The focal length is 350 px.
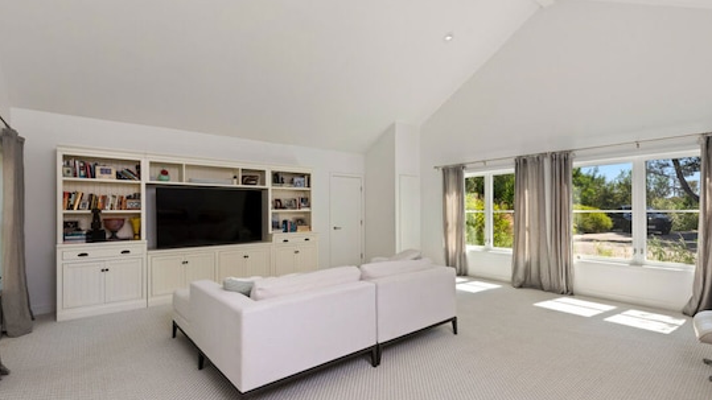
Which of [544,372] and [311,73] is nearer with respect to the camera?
[544,372]

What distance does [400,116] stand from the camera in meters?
6.43

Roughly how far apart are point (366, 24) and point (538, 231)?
3812 mm

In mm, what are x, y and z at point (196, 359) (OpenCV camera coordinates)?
(-1328, 1326, 2817)

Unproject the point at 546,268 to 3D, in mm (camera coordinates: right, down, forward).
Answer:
(2779, 1008, 5146)

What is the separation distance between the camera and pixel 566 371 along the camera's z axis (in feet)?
8.76

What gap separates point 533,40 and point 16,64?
20.5ft

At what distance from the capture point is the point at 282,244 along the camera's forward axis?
5493 mm

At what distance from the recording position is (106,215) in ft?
14.1

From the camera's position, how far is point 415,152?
6883 millimetres

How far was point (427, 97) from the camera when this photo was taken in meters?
6.12

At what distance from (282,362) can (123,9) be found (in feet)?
11.3

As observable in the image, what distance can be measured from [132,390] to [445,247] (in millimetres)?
5231

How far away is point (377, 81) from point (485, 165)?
237 cm

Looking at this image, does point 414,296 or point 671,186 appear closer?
point 414,296

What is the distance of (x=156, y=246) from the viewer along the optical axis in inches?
177

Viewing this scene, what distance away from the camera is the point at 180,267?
4.47 metres

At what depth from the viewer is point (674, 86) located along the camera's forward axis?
13.6 feet

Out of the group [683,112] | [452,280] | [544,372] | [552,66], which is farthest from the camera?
[552,66]

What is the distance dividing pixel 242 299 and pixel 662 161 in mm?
5168

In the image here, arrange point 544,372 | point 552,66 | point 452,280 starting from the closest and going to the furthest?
point 544,372 → point 452,280 → point 552,66

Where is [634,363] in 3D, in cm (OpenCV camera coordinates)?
(221, 131, 281)

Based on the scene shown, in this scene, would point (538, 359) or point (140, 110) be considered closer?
point (538, 359)
